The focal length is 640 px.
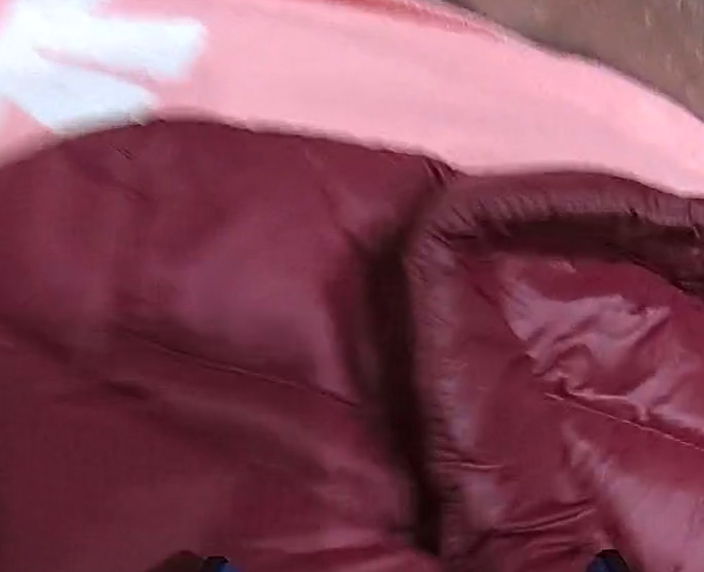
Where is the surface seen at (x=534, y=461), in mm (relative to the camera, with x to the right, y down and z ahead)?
(46, 43, 151)

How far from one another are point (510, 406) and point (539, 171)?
0.195 ft

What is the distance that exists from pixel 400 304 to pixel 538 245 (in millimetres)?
41

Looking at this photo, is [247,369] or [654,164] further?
[654,164]

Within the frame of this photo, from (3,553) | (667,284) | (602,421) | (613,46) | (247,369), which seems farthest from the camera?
(613,46)

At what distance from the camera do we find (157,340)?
149 millimetres

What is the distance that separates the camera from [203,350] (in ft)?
0.493

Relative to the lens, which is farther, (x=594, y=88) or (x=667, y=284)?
(x=594, y=88)

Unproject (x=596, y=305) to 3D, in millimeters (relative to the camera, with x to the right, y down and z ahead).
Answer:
(73, 4, 183)

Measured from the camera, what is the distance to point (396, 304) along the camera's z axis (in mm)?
164

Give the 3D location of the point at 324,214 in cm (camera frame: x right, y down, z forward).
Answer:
(-0.7, -1.9, 16.9)

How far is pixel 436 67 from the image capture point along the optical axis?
248 mm

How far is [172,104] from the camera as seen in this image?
20.7 cm

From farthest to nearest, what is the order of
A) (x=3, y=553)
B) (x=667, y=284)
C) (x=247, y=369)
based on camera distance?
(x=667, y=284)
(x=247, y=369)
(x=3, y=553)

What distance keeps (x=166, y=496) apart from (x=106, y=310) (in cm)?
4.7

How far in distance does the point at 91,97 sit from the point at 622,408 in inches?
7.80

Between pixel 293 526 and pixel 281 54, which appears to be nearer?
pixel 293 526

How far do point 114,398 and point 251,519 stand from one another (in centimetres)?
4.3

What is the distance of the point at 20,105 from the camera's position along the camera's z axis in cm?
19.0

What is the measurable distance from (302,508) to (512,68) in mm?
202

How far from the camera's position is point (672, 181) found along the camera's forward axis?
0.800 ft

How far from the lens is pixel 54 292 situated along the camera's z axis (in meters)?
0.148

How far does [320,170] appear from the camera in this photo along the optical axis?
0.174 m
